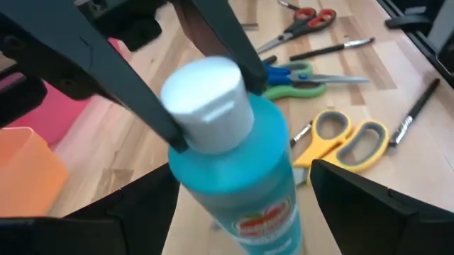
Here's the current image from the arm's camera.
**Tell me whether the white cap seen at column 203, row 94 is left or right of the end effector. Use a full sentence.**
The side of the gripper that the white cap seen at column 203, row 94 is on is the left.

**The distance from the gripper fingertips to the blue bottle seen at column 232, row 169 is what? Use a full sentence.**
The blue bottle seen at column 232, row 169 is located 3.0 cm from the end effector's fingertips.

